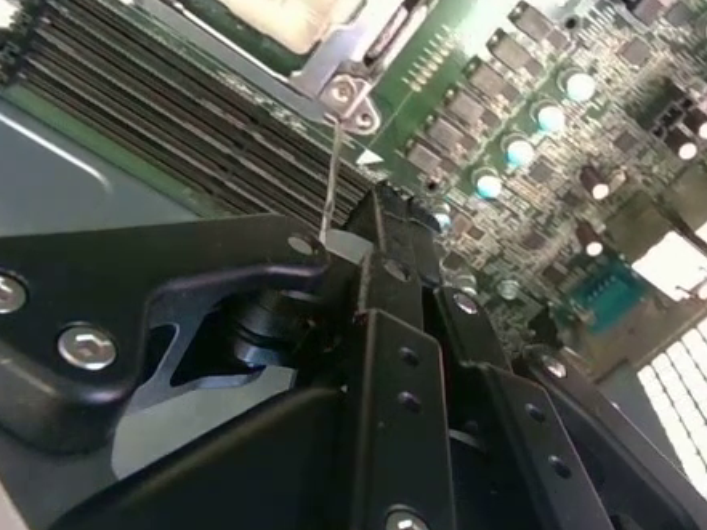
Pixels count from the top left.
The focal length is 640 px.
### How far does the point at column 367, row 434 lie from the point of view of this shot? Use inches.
2.9 inches

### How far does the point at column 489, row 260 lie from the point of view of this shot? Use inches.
9.2 inches

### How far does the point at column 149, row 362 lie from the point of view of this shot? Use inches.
3.6 inches

